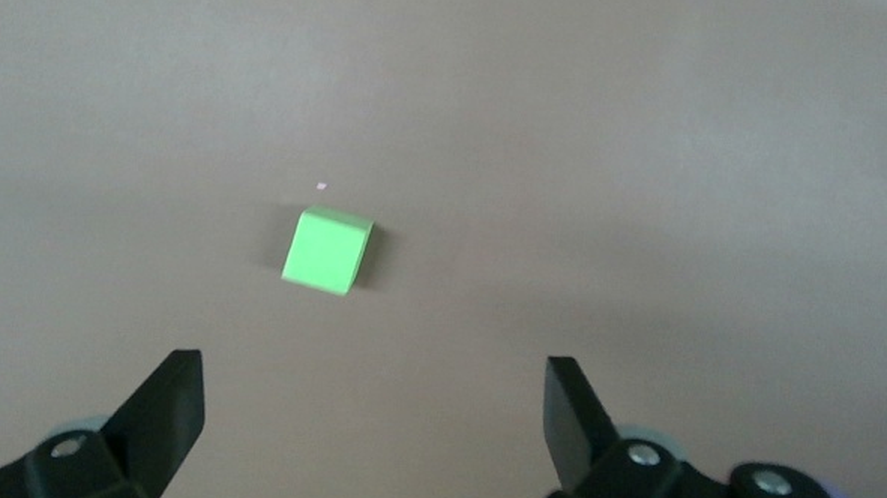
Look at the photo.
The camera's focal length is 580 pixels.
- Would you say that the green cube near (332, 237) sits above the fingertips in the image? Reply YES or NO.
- YES.
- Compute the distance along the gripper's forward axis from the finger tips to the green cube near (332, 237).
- Along the gripper's pointing direction, the green cube near (332, 237) lies ahead of the fingertips by 34.0 cm.
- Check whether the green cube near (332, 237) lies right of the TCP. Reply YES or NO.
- NO
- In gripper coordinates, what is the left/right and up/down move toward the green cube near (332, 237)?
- The alignment correction needed for the green cube near (332, 237) in gripper coordinates is 5.9 cm to the left and 3.1 cm down.
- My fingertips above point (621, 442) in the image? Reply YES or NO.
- YES.
